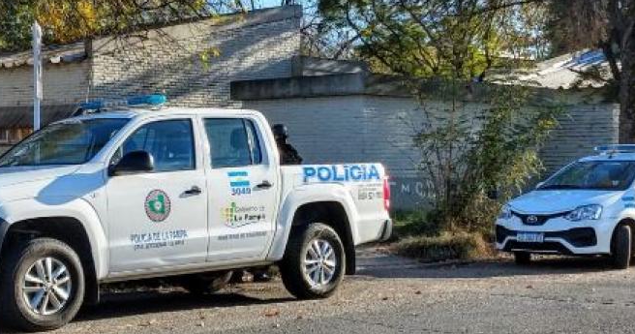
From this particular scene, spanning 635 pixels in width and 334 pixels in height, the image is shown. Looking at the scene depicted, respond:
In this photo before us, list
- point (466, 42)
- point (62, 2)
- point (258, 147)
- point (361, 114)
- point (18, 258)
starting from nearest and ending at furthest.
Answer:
point (18, 258) < point (258, 147) < point (62, 2) < point (361, 114) < point (466, 42)

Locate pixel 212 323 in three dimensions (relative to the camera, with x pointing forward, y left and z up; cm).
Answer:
(850, 93, -138)

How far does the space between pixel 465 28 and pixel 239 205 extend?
14.1m

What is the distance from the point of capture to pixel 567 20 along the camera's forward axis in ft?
59.9

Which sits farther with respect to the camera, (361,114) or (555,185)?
(361,114)

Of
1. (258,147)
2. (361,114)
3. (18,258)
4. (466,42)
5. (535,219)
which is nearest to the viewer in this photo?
(18,258)

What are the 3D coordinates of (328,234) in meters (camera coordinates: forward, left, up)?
(9.88, -0.11, -0.69)

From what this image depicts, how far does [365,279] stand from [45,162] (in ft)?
15.0

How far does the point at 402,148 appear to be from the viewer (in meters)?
18.6

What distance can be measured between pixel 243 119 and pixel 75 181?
2061 millimetres

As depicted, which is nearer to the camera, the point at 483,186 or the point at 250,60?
the point at 483,186

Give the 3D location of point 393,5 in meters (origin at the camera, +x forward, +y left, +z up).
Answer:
(21.18, -1.67, 3.56)

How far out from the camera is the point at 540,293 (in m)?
10.3

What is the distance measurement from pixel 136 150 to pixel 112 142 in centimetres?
22

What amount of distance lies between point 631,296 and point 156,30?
9.89 metres

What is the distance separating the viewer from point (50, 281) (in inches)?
312

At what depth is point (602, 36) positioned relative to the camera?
19.8 meters

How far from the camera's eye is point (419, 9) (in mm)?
20908

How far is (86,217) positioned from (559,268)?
709 cm

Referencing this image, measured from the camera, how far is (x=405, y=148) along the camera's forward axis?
18.6 m

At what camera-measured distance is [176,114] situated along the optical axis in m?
8.98

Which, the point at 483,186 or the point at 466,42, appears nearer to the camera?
the point at 483,186

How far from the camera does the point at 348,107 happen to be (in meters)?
18.0
